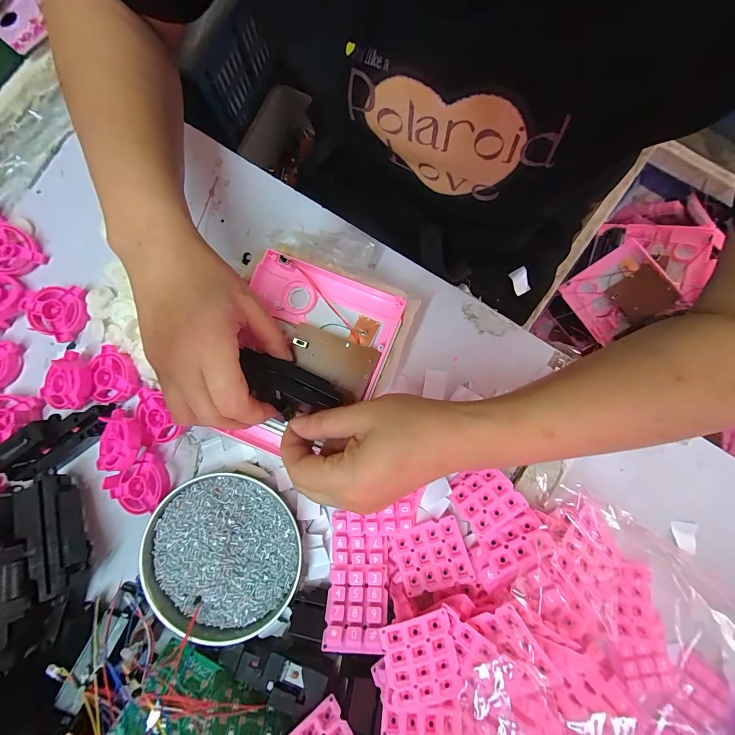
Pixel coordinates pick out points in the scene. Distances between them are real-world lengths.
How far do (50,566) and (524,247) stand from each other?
1.742 feet

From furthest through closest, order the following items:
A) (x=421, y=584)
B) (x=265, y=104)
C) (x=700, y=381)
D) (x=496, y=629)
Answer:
1. (x=265, y=104)
2. (x=421, y=584)
3. (x=496, y=629)
4. (x=700, y=381)

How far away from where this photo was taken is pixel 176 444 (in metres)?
0.317

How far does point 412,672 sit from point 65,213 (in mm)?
527

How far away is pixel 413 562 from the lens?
285 mm

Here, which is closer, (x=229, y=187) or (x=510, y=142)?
(x=510, y=142)

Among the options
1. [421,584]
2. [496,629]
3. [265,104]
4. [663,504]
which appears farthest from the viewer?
[265,104]

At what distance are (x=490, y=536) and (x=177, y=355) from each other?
26.9 centimetres

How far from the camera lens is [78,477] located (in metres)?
0.316

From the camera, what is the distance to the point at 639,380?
0.204 m

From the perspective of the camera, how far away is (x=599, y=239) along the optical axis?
0.596 m

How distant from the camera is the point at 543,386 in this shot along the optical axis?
22.5 centimetres

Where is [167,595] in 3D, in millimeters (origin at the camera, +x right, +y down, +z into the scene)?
(-176, 200, 292)

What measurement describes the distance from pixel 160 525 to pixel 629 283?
0.731 meters

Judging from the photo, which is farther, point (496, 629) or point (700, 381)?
point (496, 629)

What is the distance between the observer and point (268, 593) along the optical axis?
289 millimetres

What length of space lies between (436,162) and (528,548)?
0.961ft

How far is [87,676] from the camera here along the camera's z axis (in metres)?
0.246

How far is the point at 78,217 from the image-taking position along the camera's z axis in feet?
1.144

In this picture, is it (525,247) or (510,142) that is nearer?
(510,142)

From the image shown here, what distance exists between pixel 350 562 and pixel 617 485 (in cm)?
25.0

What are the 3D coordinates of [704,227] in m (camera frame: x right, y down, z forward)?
(0.568, -0.236, 0.560)

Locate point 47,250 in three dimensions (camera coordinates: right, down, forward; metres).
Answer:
(-0.329, -0.120, 0.342)
